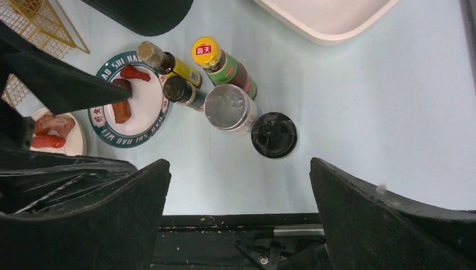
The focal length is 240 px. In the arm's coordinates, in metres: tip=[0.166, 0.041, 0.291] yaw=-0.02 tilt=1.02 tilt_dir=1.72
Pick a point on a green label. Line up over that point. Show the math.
Green label: at (220, 77)
Going straight down, the gripper lands at: (284, 163)
Error right in the image ≈ -0.063 m
Error up in the image ≈ 0.109 m
Image right, in the arm's axes = (cos(yaw), sin(yaw)) = (cos(-0.02), sin(-0.02)) = (1.000, -0.020)
Image up, in the arm's axes = (-sin(yaw), cos(yaw)) = (0.020, 1.000)
Move = error right × image right + error up × image up = -0.063 × (1.000, -0.020) + 0.109 × (0.020, 1.000) = (-0.061, 0.110) m
Target = tip + move = (0.166, 0.041) + (-0.061, 0.110) = (0.105, 0.151) m
Length of the move = √((-0.061)² + 0.110²) = 0.126 m
Lined up before the move (within 0.02 m)? 0.126 ≥ 0.02, so no
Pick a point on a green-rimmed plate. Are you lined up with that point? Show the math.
Green-rimmed plate: at (126, 135)
Going straight down, the gripper lands at: (284, 163)
Error right in the image ≈ -0.319 m
Error up in the image ≈ 0.057 m
Image right, in the arm's axes = (cos(yaw), sin(yaw)) = (cos(-0.02), sin(-0.02)) = (1.000, -0.020)
Image up, in the arm's axes = (-sin(yaw), cos(yaw)) = (0.020, 1.000)
Move = error right × image right + error up × image up = -0.319 × (1.000, -0.020) + 0.057 × (0.020, 1.000) = (-0.318, 0.063) m
Target = tip + move = (0.166, 0.041) + (-0.318, 0.063) = (-0.152, 0.104) m
Length of the move = √((-0.318)² + 0.063²) = 0.324 m
Lined up (within 0.02 m)? 0.324 ≥ 0.02, so no
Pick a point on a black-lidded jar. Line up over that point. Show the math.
Black-lidded jar: at (182, 94)
Going straight down, the gripper lands at: (284, 163)
Error right in the image ≈ -0.139 m
Error up in the image ≈ 0.103 m
Image right, in the arm's axes = (cos(yaw), sin(yaw)) = (cos(-0.02), sin(-0.02)) = (1.000, -0.020)
Image up, in the arm's axes = (-sin(yaw), cos(yaw)) = (0.020, 1.000)
Move = error right × image right + error up × image up = -0.139 × (1.000, -0.020) + 0.103 × (0.020, 1.000) = (-0.137, 0.106) m
Target = tip + move = (0.166, 0.041) + (-0.137, 0.106) = (0.029, 0.147) m
Length of the move = √((-0.137)² + 0.106²) = 0.173 m
Lined up before the move (within 0.02 m)? 0.173 ≥ 0.02, so no
